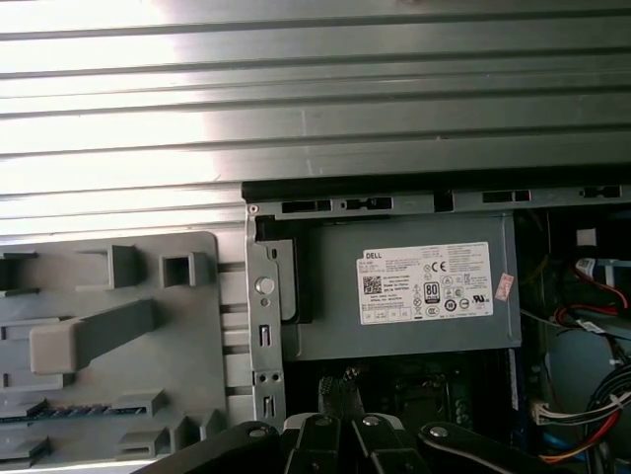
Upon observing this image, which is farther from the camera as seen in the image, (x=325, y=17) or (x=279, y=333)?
(x=325, y=17)

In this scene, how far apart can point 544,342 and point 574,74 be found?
268 millimetres

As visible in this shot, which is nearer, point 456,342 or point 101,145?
point 456,342

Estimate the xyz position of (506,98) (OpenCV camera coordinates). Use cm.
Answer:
(19.2, -14.4, 38.7)

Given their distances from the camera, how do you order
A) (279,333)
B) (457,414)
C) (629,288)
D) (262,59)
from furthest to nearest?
(262,59) > (457,414) > (629,288) > (279,333)

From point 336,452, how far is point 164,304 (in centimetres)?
31.7

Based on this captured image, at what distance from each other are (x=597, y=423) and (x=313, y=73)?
1.311 ft

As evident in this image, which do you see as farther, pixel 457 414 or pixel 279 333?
pixel 457 414

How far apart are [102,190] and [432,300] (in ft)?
1.07

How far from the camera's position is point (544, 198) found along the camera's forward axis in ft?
0.71

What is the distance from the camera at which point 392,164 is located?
38.3cm

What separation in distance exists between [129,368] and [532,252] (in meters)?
0.38

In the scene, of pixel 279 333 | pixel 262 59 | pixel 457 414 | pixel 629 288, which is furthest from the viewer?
pixel 262 59

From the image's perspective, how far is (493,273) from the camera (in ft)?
0.74

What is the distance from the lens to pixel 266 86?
0.38 metres

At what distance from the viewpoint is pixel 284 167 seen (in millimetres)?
382

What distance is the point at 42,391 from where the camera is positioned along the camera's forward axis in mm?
364

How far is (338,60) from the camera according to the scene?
0.39 m

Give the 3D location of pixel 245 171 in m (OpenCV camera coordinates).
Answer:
(-0.067, -0.069, 0.381)

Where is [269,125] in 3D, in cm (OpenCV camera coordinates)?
(-4.4, -11.4, 38.3)

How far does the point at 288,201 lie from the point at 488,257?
0.12 meters

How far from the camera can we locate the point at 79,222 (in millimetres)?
377

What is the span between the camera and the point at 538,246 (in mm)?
327
